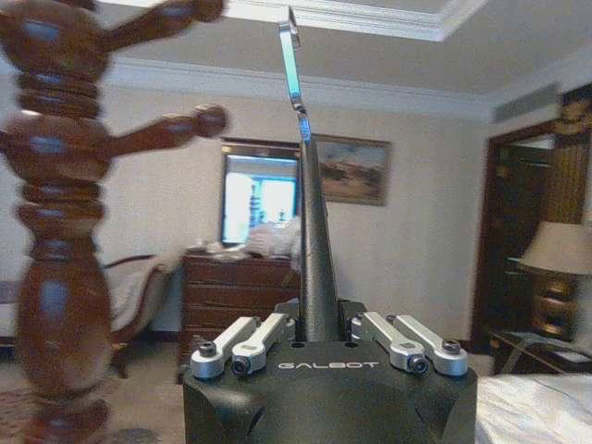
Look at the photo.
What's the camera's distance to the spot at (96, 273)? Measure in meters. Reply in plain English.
Roughly 0.36 m.
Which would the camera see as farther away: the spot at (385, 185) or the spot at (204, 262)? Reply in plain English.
The more distant is the spot at (385, 185).
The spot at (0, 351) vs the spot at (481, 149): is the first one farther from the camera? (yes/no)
No
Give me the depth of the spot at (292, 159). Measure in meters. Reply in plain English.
I'd estimate 3.31 m.
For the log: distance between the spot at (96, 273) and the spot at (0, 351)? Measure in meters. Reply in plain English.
3.39 m
